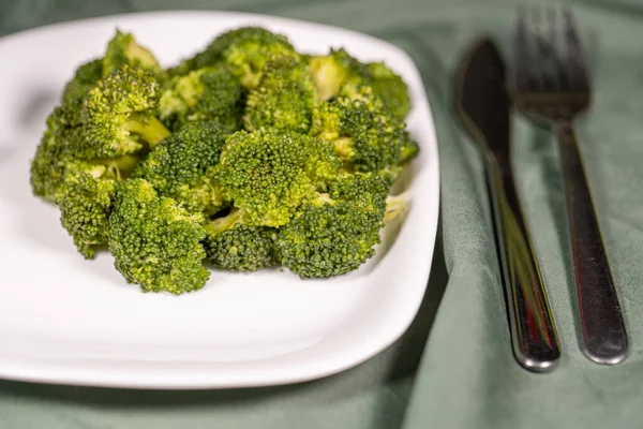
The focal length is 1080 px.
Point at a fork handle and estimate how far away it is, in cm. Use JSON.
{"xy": [591, 261], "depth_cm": 45.6}
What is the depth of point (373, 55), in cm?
58.1
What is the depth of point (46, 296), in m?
0.446
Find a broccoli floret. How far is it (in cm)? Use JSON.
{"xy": [273, 173], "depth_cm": 44.2}
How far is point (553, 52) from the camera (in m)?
0.600
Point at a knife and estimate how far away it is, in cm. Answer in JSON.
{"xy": [506, 206], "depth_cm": 49.3}
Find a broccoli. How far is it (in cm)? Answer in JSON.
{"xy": [240, 53], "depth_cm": 50.0}
